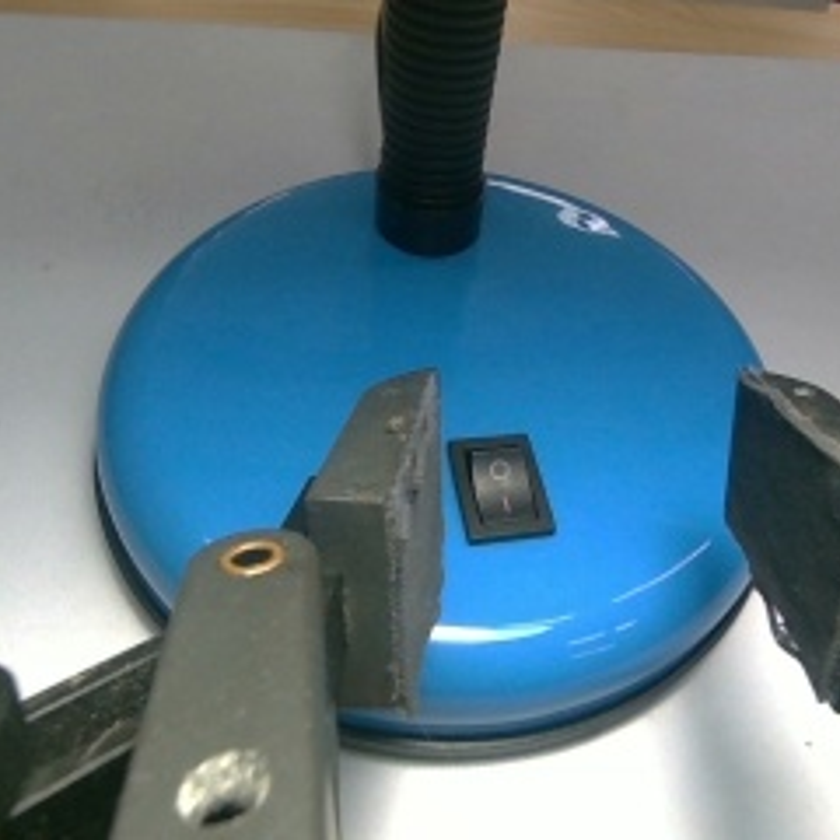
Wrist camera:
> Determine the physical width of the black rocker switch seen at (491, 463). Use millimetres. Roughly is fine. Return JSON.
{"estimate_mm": 14}
